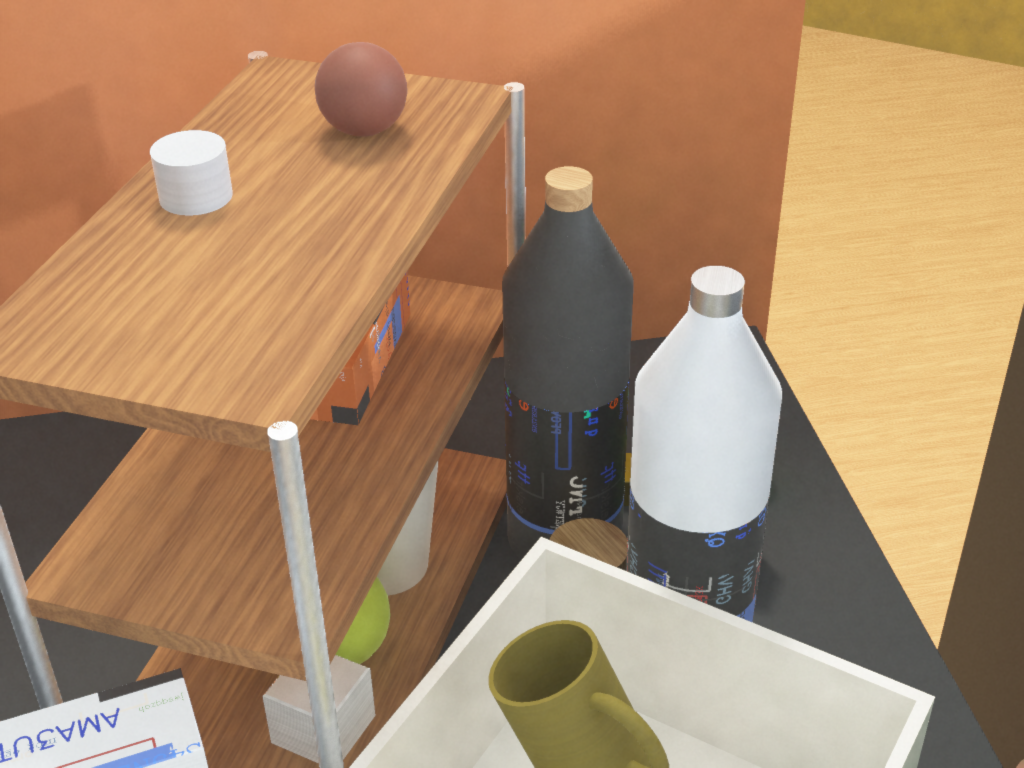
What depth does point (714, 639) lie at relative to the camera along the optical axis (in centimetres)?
87.7

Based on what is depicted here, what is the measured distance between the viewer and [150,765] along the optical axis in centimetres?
71.8

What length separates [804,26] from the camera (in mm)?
3955

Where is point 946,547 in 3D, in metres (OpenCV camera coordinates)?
(0.712, 0.268, 2.341)

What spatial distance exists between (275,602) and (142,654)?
25.2cm

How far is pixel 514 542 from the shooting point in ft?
3.530

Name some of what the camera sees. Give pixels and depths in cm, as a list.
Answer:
- bottle (704, 452): 83.6 cm

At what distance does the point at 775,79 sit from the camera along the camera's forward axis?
1159mm

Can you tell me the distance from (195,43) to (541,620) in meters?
0.490

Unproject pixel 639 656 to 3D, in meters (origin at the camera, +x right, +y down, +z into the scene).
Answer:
(0.082, 0.176, 0.925)

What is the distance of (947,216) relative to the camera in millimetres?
3155

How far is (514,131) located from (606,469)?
24.6 cm

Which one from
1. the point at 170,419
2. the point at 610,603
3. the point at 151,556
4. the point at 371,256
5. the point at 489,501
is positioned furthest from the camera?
the point at 489,501

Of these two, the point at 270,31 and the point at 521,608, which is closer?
the point at 521,608

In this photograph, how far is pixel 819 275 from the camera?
2978 millimetres

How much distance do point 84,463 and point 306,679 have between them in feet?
1.573

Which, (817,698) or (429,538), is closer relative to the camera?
(817,698)

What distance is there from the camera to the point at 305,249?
78.7cm
